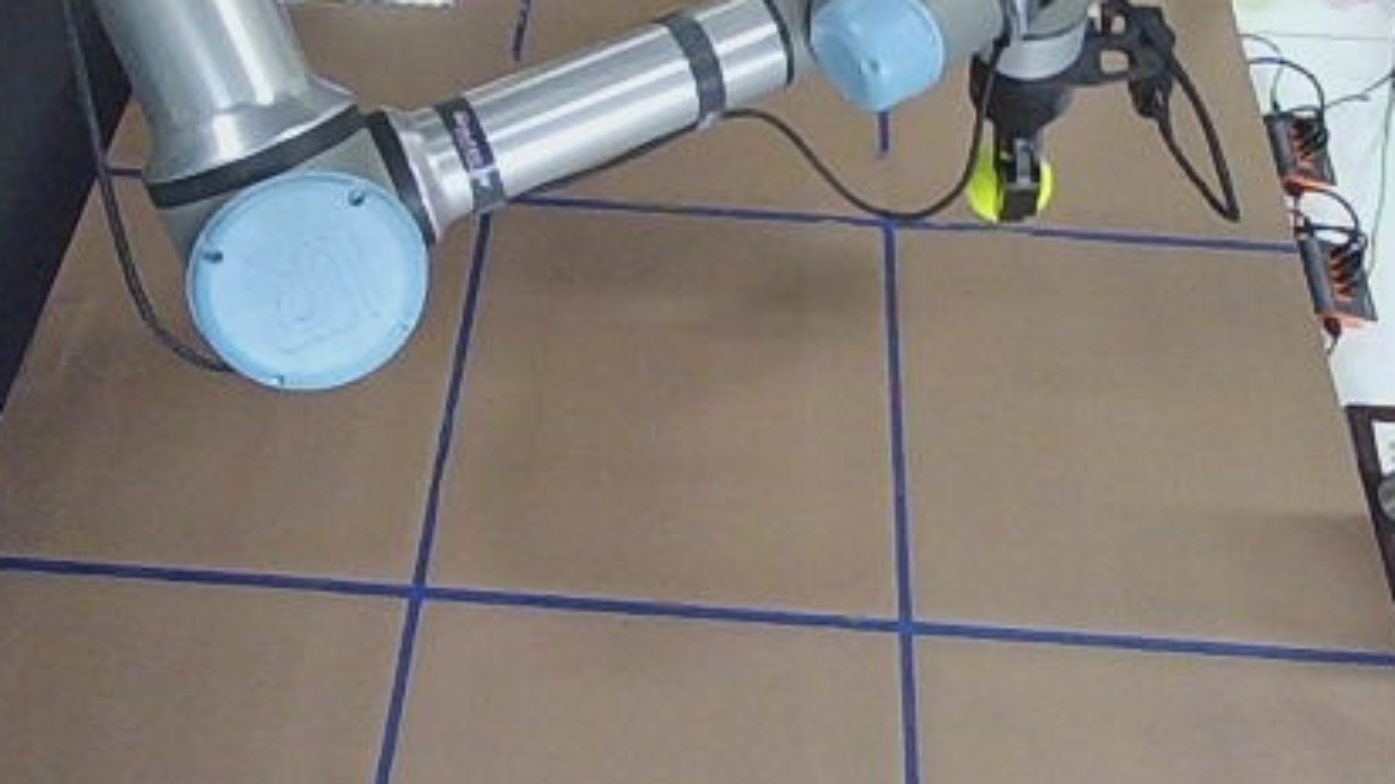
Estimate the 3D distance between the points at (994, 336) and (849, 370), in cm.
14.3
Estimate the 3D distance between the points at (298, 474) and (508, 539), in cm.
19.4
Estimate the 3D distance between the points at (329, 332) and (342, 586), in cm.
47.1
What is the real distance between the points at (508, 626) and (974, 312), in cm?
51.6
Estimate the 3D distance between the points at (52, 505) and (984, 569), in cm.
78.9
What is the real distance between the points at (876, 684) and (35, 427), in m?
0.757
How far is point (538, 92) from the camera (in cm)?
81.1
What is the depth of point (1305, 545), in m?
1.047
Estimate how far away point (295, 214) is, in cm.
60.3
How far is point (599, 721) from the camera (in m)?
0.963
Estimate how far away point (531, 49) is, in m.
1.375
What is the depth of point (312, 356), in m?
0.629
